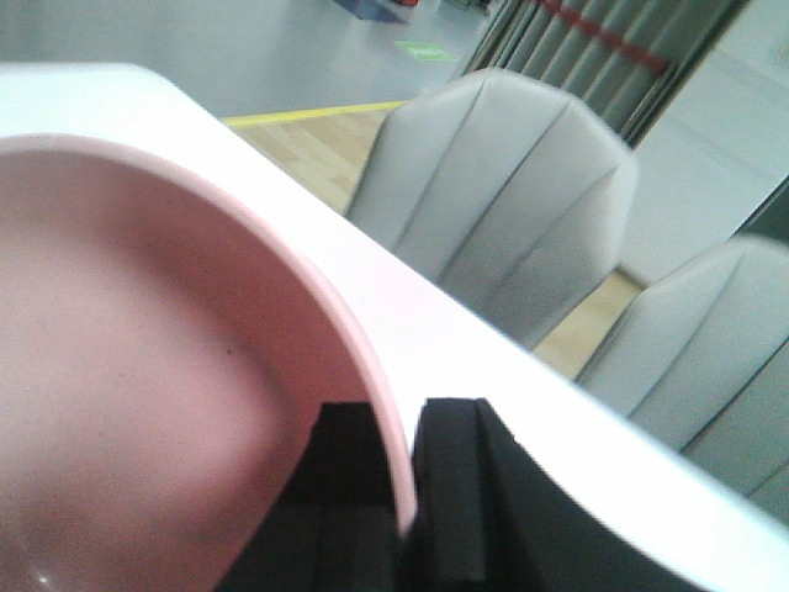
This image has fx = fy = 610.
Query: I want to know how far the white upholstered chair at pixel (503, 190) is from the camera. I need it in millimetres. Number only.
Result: 1140
